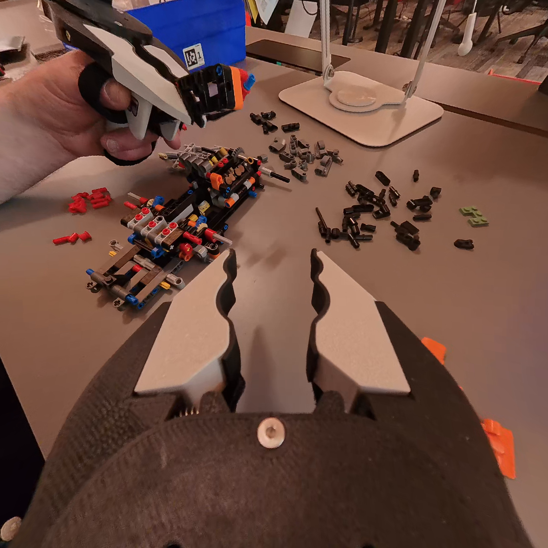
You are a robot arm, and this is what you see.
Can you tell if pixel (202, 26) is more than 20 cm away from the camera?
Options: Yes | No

Yes

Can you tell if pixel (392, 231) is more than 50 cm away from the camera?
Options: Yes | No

No

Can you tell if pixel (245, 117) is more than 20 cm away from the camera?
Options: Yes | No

Yes

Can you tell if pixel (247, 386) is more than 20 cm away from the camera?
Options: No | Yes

No

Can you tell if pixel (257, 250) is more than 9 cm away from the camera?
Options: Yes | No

Yes

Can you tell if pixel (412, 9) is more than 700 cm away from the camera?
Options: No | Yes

No

